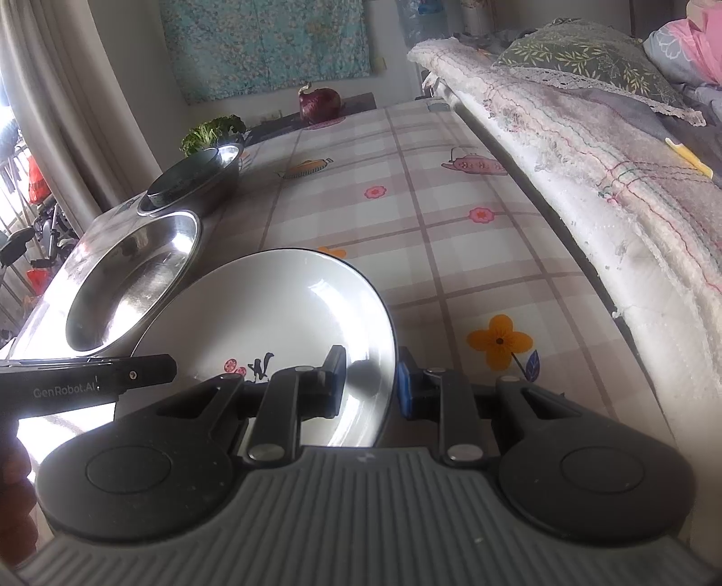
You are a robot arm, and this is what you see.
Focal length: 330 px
Query: What distance separates the point at (x=601, y=410) from the camera? No need to be exact. Reply in plain English.
Result: The distance between the lens and the point at (x=601, y=410) is 128 mm.
Query: What's the camera's distance to the point at (x=608, y=167)? No need to be exact. Reply in plain English.
Result: From the viewpoint of this photo, the point at (x=608, y=167) is 184 mm away.
Query: Estimate the distance from the camera to the point at (x=127, y=61). No need to be exact. Reply in plain English.
Result: The point at (x=127, y=61) appears at a camera distance of 1217 mm.
Query: What's the front-to-back distance from the point at (x=581, y=230) to the point at (x=614, y=126), relative to the camera? No need to be exact. Reply in plain English.
Result: Depth-wise, the point at (x=614, y=126) exceeds the point at (x=581, y=230) by 40 mm.
Query: What is the depth separation between the point at (x=495, y=51) and the point at (x=146, y=30), the farther of the two? No need to be exact. Reply in plain English.
Result: The point at (x=146, y=30) is farther from the camera than the point at (x=495, y=51) by 797 mm.
